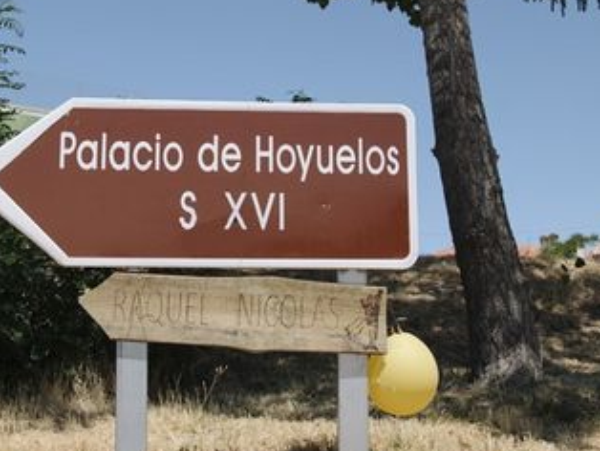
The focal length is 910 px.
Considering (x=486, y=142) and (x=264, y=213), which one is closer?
(x=264, y=213)

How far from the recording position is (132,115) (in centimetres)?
436

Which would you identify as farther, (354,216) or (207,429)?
(207,429)

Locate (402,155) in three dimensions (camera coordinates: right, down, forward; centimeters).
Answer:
(50, -35, 450)

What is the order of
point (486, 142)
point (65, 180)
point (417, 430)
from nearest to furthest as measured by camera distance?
point (65, 180), point (417, 430), point (486, 142)

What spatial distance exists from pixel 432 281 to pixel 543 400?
450 centimetres

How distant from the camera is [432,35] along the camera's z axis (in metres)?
8.65

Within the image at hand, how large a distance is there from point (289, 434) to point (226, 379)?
2973mm

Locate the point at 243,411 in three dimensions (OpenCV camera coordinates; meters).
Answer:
(-0.46, 1.49, 7.49)

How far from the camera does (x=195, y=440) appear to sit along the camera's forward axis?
5964 mm

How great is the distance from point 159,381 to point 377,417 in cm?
241

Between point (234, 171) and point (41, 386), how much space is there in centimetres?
431

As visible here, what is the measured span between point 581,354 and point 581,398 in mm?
1938

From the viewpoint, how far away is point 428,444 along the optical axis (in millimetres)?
5742

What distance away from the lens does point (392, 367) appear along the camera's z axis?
4.62m

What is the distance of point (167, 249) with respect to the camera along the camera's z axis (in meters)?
4.30

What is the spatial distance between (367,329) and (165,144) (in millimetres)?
1326

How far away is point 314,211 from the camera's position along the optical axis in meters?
4.41

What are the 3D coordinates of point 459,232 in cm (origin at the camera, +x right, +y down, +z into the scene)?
(148, 5, 856)

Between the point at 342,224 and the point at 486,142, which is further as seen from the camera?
the point at 486,142

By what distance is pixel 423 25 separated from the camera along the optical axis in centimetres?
879

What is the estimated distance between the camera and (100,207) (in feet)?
14.1

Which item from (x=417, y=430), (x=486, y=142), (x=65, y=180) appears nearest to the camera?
(x=65, y=180)
